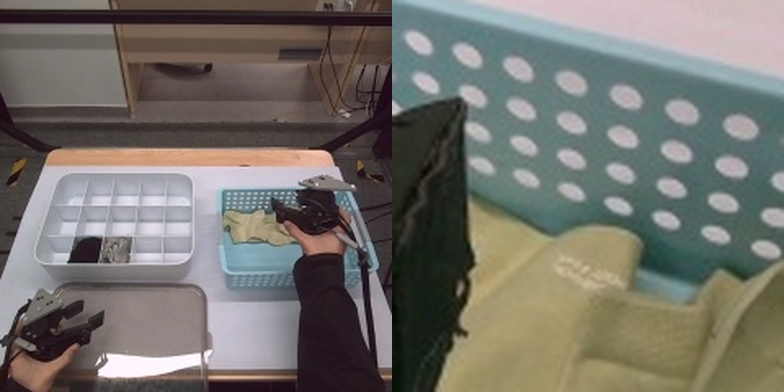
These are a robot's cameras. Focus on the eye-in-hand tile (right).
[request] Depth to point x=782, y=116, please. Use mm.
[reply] 186 mm
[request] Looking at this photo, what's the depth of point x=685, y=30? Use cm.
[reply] 31.6 cm
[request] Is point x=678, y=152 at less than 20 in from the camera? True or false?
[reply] True
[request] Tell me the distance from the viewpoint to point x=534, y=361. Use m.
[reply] 0.212 m
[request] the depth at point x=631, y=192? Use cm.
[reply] 22.9 cm
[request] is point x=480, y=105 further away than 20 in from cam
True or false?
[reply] False
